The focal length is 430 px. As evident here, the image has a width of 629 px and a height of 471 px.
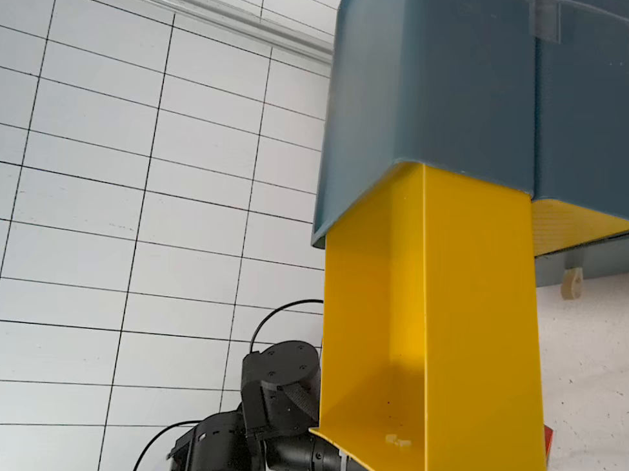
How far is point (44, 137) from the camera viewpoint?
81.6 centimetres

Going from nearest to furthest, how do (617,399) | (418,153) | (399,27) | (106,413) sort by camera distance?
1. (418,153)
2. (399,27)
3. (617,399)
4. (106,413)

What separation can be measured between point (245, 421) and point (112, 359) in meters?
0.463

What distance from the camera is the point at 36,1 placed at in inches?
33.02

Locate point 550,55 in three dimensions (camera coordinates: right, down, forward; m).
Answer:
(0.122, -0.087, 0.208)

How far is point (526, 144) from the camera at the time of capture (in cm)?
19.4

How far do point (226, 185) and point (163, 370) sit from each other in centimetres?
31.9

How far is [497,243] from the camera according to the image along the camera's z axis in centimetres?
18.1

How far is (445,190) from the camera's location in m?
0.182

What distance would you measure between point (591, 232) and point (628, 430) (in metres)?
0.157

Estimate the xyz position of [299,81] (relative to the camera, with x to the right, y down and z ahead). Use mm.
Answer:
(-18, -281, 903)

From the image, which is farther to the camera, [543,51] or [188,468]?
[188,468]

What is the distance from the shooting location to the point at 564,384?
0.333m

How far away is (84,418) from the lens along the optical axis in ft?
2.536

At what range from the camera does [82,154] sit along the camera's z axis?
32.37 inches

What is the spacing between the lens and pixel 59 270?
0.794m

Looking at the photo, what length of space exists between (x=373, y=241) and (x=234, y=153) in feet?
1.809

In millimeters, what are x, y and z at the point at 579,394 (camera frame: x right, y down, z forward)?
(220, 124, 316)

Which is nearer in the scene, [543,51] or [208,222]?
[543,51]

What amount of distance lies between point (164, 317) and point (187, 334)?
0.147ft

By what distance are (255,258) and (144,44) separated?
0.390m

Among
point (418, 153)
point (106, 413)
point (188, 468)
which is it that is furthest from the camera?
point (106, 413)
